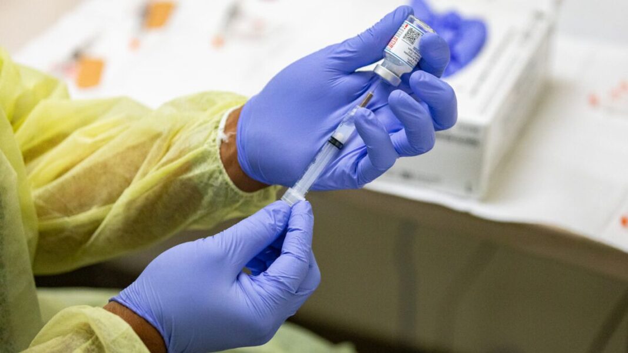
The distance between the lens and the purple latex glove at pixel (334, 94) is 0.703 m.
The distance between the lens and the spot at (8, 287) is 0.685 m.
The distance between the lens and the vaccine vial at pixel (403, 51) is 0.655 m.
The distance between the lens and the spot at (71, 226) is 0.750 m.
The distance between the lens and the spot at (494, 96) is 0.837 m.
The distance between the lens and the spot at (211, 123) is 0.742 m.
